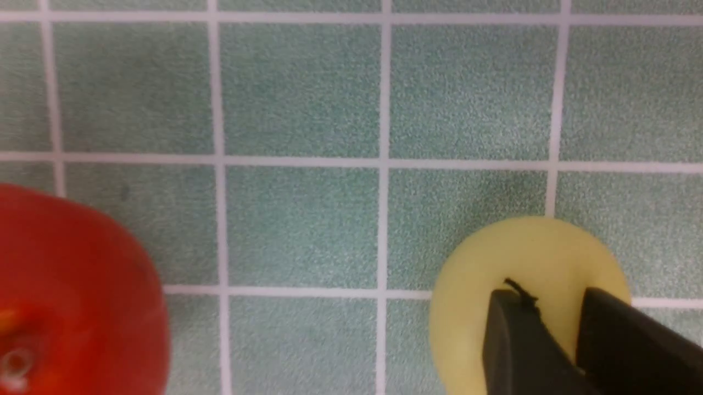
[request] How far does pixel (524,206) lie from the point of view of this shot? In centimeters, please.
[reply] I'd say 14.3 cm.
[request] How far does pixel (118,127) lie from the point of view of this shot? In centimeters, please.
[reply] I'd say 14.4 cm.
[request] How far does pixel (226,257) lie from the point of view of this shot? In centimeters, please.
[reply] I'd say 14.8 cm.
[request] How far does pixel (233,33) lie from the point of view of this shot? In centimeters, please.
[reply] I'd say 13.9 cm.
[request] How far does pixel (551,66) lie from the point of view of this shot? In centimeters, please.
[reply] I'd say 13.8 cm.
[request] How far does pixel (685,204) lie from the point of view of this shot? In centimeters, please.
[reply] I'd say 14.2 cm.
